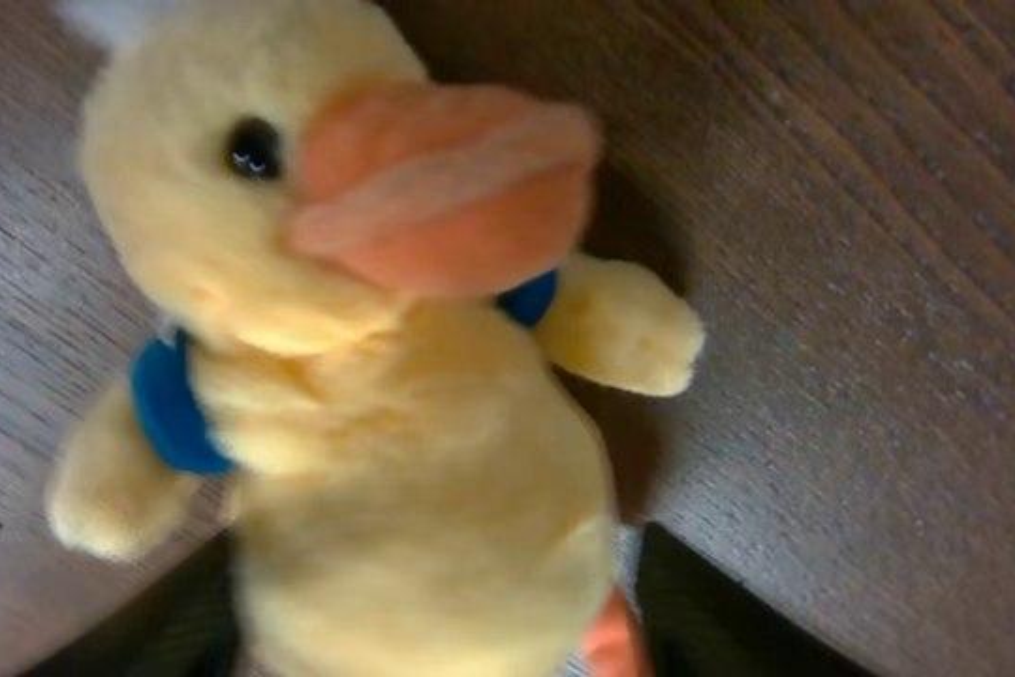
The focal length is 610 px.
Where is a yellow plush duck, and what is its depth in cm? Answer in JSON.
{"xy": [335, 196], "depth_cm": 7.2}
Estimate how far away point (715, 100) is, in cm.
10.6
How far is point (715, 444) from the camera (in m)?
0.133
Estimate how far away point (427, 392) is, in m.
0.079
